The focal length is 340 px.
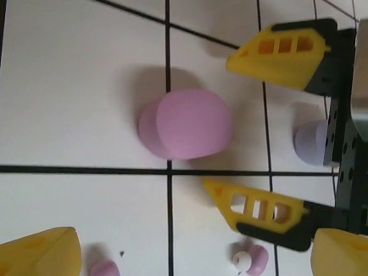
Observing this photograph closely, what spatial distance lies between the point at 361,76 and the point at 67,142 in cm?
13.8

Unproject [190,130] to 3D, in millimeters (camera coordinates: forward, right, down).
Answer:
(193, 4, -5)

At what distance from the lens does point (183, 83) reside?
22.7 cm

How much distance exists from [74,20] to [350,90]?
0.571 feet

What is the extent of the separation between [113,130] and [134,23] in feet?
0.234

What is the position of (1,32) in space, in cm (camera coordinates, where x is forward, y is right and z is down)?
(16.0, -8.8, -5.1)

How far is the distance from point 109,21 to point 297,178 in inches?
7.95

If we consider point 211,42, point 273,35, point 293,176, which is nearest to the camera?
point 273,35

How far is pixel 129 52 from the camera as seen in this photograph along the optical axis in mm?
204

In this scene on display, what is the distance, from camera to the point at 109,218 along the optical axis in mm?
183

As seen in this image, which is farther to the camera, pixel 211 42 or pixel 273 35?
pixel 211 42

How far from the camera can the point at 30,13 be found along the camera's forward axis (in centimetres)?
17.0

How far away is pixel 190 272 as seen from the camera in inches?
8.27

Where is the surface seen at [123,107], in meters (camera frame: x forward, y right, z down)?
(0.196, -0.035, -0.018)

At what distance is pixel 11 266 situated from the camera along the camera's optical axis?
0.071 meters

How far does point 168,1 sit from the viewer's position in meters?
0.229

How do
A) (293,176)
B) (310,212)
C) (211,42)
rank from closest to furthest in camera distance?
(310,212) → (211,42) → (293,176)

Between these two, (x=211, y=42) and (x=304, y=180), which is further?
(x=304, y=180)

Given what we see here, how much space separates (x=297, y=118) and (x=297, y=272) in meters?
0.133

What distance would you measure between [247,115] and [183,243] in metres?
0.111

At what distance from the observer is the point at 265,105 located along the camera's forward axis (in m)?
0.280

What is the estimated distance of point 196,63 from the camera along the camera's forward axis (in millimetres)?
237

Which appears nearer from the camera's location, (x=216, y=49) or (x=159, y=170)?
(x=159, y=170)
